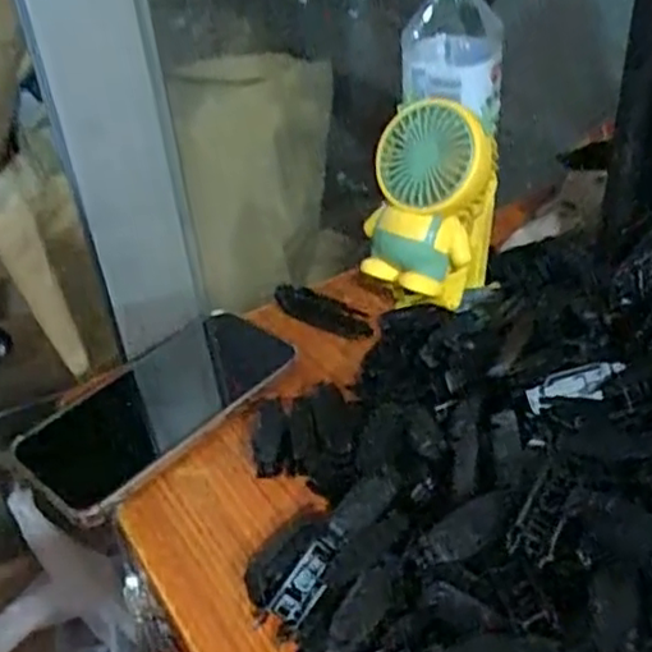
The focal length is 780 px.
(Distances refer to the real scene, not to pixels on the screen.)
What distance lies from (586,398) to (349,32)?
0.58 meters

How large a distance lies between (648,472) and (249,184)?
0.65 metres

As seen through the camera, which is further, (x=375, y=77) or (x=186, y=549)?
(x=375, y=77)

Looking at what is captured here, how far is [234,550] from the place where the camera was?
1.279ft

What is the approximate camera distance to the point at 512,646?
301 millimetres

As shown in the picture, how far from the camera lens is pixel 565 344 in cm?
39.7

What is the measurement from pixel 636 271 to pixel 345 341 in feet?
0.61

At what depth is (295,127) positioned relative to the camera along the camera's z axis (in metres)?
0.83

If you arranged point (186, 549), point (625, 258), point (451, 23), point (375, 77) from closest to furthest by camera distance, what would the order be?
1. point (186, 549)
2. point (625, 258)
3. point (451, 23)
4. point (375, 77)

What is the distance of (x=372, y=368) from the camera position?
18.40 inches

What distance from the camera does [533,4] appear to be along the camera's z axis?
44.45 inches

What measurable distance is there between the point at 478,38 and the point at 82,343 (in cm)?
40.1

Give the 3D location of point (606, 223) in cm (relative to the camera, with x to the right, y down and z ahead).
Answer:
(17.2, -6.3, 47.4)

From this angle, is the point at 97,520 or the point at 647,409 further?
the point at 97,520

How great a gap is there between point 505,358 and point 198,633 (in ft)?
0.67

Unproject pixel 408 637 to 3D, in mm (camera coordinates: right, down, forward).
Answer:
(33, 126, 316)

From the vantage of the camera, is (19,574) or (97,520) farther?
(19,574)

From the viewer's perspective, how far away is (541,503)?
31.5 centimetres

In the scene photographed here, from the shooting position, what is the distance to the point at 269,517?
15.94 inches

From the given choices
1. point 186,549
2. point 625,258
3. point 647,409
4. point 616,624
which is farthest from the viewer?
point 625,258

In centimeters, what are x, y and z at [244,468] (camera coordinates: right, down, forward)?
(-4.5, 7.9, 43.1)

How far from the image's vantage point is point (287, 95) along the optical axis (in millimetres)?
795

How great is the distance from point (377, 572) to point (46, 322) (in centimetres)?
45.8
